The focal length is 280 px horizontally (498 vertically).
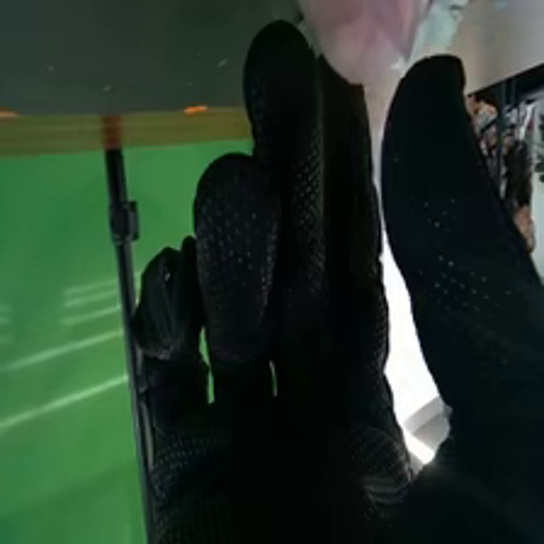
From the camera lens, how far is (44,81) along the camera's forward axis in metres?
0.187

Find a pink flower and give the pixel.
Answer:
[363,30]

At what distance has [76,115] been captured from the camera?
0.238 m

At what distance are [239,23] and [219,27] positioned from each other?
13 mm

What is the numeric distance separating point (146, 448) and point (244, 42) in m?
0.350

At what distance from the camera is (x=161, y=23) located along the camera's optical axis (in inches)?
6.26

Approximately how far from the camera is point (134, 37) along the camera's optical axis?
0.540 feet

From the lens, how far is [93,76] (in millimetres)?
192

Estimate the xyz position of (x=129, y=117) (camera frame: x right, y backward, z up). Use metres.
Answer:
(-0.139, -0.263, 0.083)

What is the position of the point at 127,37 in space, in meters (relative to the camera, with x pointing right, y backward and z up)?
(-0.088, -0.163, 0.079)

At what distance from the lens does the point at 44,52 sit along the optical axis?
0.161 m

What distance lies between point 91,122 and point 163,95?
0.080 meters

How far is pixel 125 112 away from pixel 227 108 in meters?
0.095

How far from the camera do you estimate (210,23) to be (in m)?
0.167

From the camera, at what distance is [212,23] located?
6.59 inches
